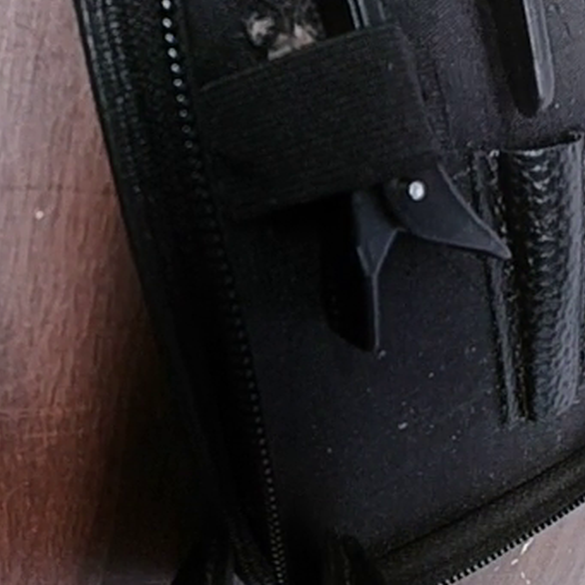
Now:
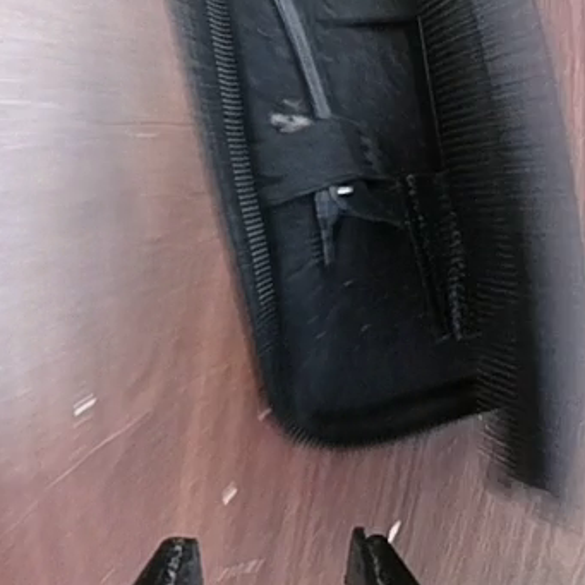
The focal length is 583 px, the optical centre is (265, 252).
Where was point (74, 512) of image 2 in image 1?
out of view
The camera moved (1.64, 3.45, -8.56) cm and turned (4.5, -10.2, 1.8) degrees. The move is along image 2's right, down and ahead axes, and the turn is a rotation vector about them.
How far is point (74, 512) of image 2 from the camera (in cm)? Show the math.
Match in image 1: out of view, so can't triangulate
Estimated depth ~ 16.9 cm
